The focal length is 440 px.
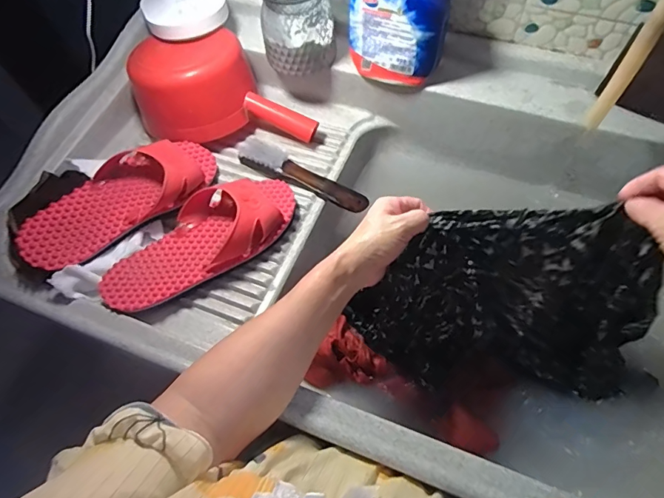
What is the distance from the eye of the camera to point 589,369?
0.545 meters

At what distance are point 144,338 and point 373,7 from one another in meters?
0.486

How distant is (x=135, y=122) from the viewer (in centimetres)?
71.2

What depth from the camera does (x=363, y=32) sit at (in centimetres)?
59.3

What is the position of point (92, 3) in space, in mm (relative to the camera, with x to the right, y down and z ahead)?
(-313, -322, 580)

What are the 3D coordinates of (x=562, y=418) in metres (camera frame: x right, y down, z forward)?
(0.290, 0.213, 0.558)

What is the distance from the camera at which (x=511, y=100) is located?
0.615m

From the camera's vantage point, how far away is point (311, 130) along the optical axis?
25.90 inches

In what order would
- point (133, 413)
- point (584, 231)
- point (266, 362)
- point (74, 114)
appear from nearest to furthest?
point (133, 413)
point (266, 362)
point (584, 231)
point (74, 114)

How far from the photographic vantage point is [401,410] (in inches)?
22.38

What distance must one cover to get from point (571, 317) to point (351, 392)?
28.3 centimetres

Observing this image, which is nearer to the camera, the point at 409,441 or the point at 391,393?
the point at 409,441

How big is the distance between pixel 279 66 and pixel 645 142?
510 millimetres

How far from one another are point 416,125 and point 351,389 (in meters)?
0.413

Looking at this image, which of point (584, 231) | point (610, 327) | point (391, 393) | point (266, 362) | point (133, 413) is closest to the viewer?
point (133, 413)

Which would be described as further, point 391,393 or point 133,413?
point 391,393

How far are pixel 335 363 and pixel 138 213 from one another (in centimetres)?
31.9

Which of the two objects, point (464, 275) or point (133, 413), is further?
point (464, 275)

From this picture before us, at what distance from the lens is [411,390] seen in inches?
22.52

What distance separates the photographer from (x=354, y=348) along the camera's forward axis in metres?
0.584

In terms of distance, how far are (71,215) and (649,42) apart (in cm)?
67.1

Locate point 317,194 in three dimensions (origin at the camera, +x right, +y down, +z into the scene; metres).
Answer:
(-0.020, -0.078, 0.631)

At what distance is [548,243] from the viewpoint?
1.541ft
